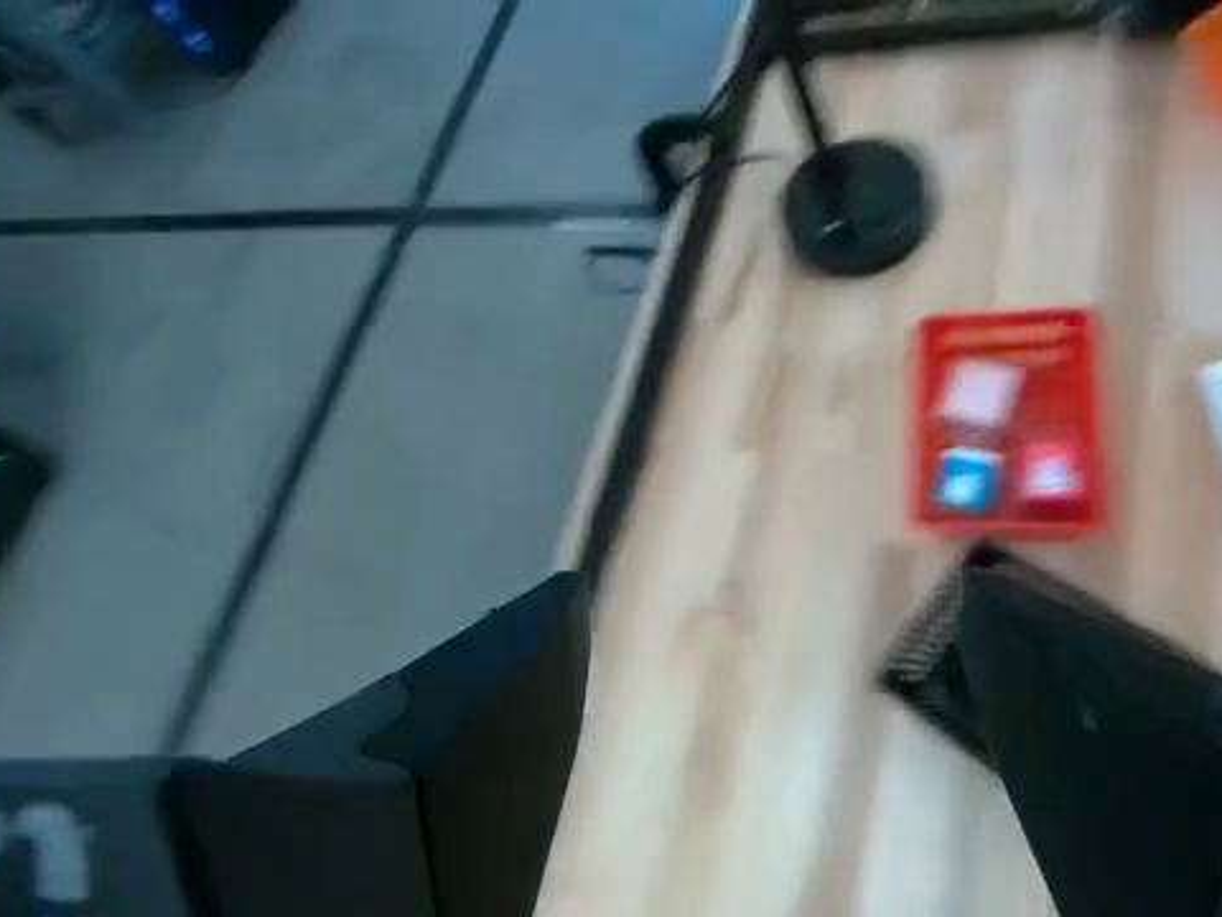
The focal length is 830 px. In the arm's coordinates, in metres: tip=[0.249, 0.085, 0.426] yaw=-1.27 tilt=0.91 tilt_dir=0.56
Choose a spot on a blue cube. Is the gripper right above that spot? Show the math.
Blue cube: pixel (968, 467)
Spot straight below the gripper: (971, 862)
Gap right in the image ~ 0.034 m
Gap up in the image ~ 0.226 m
Image right, in the arm's axes = (cos(yaw), sin(yaw)) = (cos(-1.27), sin(-1.27)) = (0.296, -0.955)
Image up, in the arm's axes = (-sin(yaw), cos(yaw)) = (0.955, 0.296)
Move = gap right * image right + gap up * image up = 0.034 * (0.296, -0.955) + 0.226 * (0.955, 0.296) = (0.226, 0.034) m
New position = tip + move = (0.249, 0.085) + (0.226, 0.034) = (0.475, 0.119) m
Distance to move = sqrt(0.226**2 + 0.034**2) = 0.229 m
Lined up (within 0.02 m)? 0.229 >= 0.02, so no
